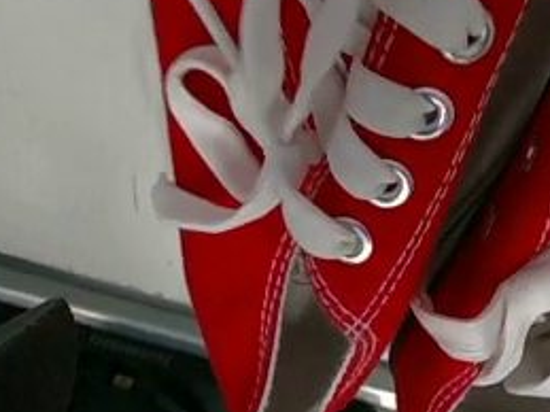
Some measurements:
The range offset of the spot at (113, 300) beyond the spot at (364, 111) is 17.2cm.
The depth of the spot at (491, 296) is 16.9cm.
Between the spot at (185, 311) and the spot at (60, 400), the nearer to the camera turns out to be the spot at (60, 400).
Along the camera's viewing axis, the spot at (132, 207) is 27.5cm out.
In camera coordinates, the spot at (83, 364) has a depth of 32.4cm.
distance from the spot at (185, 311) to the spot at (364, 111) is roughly 17.9cm
